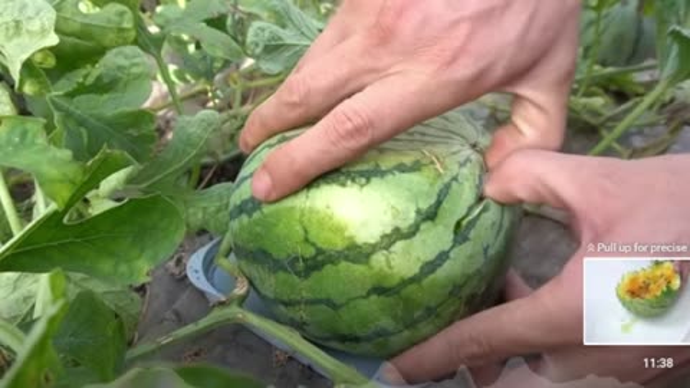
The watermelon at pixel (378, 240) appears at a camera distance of 800 mm.
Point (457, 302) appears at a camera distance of 825 mm.
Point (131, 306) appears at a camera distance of 851 mm.
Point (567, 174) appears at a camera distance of 760 mm.
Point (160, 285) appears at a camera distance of 986 mm.
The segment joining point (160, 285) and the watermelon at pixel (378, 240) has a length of 232 mm.
